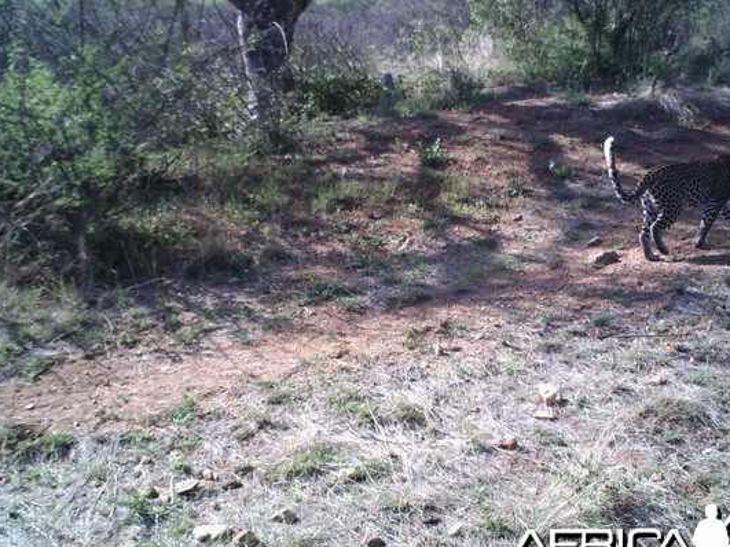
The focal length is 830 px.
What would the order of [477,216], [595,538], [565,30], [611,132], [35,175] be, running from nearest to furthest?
[595,538] < [35,175] < [477,216] < [611,132] < [565,30]

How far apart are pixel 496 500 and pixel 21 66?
583 cm

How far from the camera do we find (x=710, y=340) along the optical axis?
5.81 meters

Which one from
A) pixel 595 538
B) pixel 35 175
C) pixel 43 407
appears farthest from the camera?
pixel 35 175

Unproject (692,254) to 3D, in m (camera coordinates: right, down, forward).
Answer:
(2.98, -0.17, 7.60)

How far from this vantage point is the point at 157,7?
8.71 meters

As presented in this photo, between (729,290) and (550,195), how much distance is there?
3.02 m

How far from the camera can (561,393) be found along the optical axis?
5201 millimetres

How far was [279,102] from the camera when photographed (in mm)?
10226

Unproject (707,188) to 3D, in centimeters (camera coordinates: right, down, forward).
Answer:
(317, -78, 774)

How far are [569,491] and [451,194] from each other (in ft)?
17.8

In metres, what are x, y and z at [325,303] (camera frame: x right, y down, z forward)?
(-0.33, 0.24, 6.77)

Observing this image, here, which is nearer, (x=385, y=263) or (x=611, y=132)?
(x=385, y=263)

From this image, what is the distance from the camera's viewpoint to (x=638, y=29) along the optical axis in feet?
43.5

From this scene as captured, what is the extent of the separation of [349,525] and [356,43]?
13856mm

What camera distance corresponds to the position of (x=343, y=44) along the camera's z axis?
12932mm

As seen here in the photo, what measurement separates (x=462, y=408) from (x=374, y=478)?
91 centimetres

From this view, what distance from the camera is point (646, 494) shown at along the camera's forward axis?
13.8ft

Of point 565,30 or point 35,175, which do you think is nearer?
point 35,175

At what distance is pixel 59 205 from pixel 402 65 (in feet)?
32.3

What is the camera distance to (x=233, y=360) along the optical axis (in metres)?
5.80

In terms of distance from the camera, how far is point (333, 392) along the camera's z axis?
5.24 meters

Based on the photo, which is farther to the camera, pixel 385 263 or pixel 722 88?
pixel 722 88
